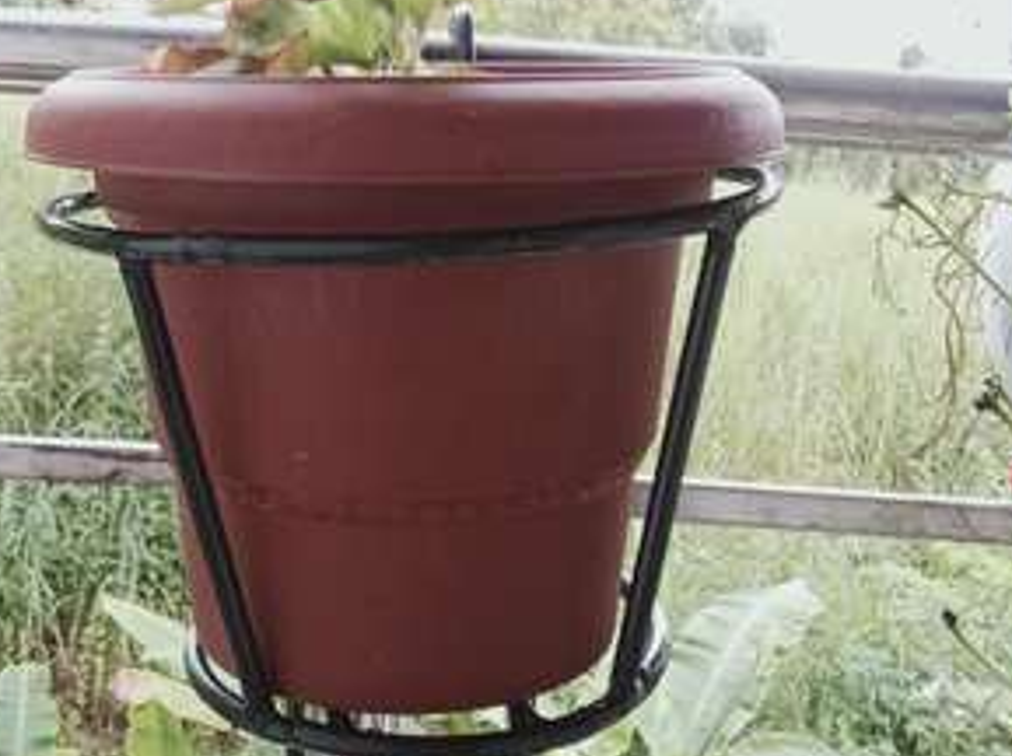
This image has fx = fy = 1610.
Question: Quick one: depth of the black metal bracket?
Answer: It's about 525 millimetres away.

